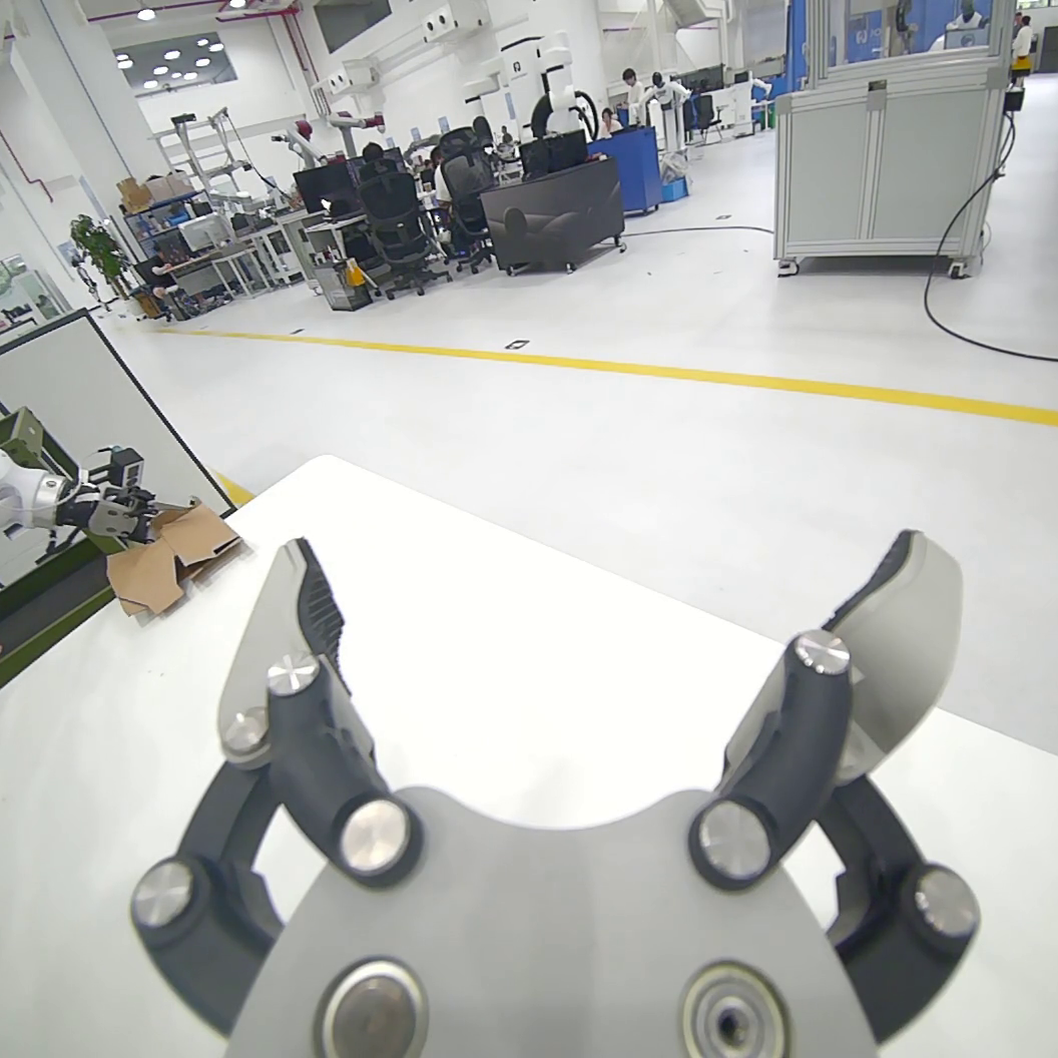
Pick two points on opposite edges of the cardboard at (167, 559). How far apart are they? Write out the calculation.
True size ≈ 14.8 cm
Edges: (119, 598), (219, 517)
Size in the image = √((219 - 119)² + (598 - 517)²) = 129 px
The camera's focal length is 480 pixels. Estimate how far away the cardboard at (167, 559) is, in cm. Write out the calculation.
Distance from the camera = focal length · true size / size in the image = 480 · 14.8 / 129 = 55.1 cm
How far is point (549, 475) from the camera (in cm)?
168.7
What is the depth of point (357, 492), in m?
0.666
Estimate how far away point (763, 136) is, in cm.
605.6
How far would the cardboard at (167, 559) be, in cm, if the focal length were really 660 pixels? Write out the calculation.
Distance from the camera = focal length · true size / size in the image = 660 · 14.8 / 129 = 75.7 cm
